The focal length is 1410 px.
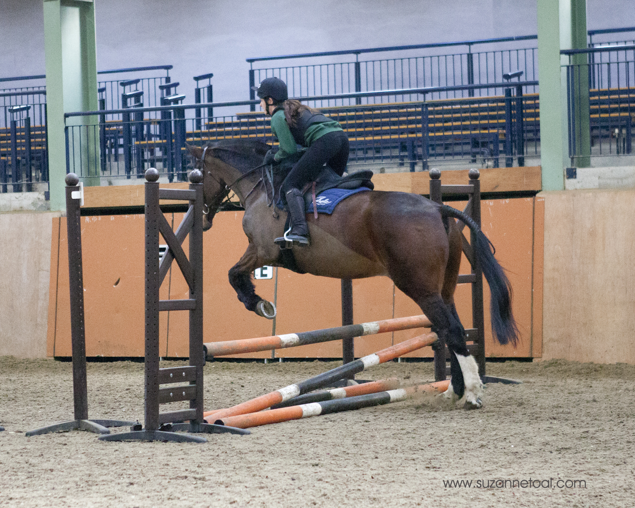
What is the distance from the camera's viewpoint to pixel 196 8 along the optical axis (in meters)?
28.9

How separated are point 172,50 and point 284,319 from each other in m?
12.8

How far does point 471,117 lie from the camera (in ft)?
62.8

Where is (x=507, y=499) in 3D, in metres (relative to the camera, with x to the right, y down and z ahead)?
(0.78, 1.00, 5.76)

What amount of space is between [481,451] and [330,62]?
1984 cm

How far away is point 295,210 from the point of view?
10.2 m

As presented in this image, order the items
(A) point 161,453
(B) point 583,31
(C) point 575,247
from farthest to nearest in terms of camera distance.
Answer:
(B) point 583,31 → (C) point 575,247 → (A) point 161,453

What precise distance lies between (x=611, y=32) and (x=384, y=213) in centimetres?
1465

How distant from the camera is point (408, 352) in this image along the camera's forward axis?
1151 cm

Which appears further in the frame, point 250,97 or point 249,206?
point 250,97

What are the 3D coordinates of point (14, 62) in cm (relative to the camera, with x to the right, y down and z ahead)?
(-640, -403, 2973)

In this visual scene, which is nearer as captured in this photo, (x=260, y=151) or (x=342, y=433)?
(x=342, y=433)

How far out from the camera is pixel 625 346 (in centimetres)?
1497

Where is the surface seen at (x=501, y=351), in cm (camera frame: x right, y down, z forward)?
(209, 111, 1605)

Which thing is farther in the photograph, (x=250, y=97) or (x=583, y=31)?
(x=250, y=97)

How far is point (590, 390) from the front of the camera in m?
12.4

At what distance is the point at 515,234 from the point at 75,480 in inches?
398

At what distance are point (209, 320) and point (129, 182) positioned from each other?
3789mm

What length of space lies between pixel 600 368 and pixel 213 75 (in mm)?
12610

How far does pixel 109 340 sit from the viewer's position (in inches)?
721

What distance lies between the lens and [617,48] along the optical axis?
15828mm

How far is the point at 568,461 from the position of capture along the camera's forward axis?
717 centimetres

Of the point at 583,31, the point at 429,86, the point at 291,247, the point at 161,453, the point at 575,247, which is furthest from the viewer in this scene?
the point at 429,86
